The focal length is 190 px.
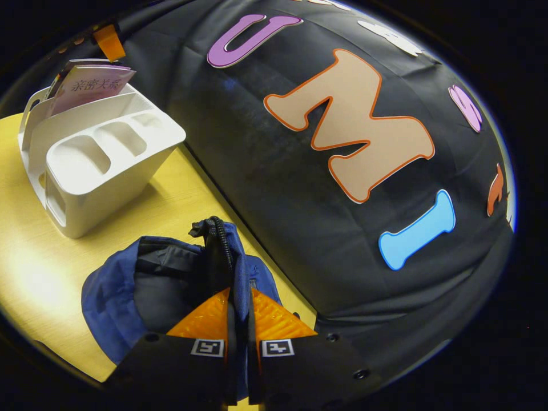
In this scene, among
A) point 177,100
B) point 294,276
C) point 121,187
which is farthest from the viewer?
point 294,276

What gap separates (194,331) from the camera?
0.217 feet

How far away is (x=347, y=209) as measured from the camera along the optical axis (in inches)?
18.51

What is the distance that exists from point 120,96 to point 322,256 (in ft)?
2.430

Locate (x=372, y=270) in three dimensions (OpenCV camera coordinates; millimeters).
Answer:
(345, 242, 521)

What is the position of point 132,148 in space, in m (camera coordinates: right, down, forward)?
(-0.240, -0.118, 0.233)

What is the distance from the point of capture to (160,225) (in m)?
0.363

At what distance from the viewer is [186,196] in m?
0.496

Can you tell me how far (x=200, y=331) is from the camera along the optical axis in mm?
67

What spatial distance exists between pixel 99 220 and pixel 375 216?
651 millimetres

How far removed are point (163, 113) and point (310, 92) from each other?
33.4cm

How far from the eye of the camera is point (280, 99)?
1.250 ft

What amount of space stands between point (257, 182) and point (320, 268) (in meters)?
0.379

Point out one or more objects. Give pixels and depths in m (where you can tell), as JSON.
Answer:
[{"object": "bookshelf", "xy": [100, 160], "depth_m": 0.170}, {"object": "schoolbag", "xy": [116, 302]}, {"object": "pink-covered book", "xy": [91, 85]}, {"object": "yellow table", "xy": [20, 257]}]

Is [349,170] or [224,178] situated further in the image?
[224,178]

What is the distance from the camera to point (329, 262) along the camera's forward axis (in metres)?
0.556

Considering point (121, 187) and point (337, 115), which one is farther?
point (337, 115)

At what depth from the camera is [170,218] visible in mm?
403
